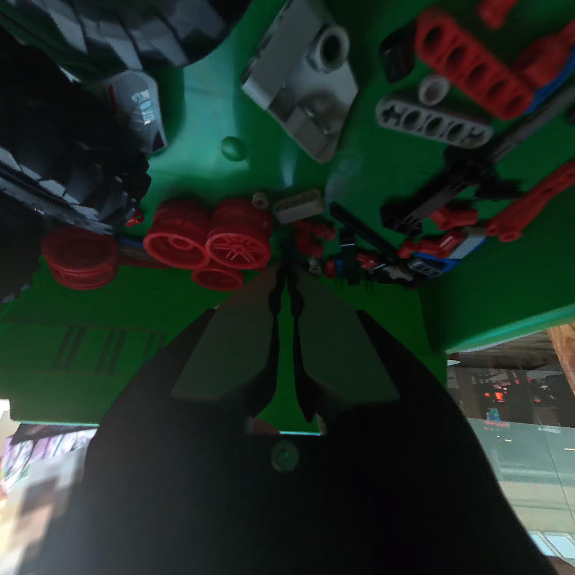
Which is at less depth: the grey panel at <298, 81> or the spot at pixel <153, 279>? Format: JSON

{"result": "grey panel at <298, 81>"}

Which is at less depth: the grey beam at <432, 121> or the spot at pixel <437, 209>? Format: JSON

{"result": "grey beam at <432, 121>"}

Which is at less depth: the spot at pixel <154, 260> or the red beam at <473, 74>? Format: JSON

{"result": "red beam at <473, 74>"}

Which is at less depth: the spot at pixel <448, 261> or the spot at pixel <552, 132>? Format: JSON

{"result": "spot at pixel <552, 132>"}

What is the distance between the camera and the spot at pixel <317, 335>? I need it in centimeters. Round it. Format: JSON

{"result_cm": 8}

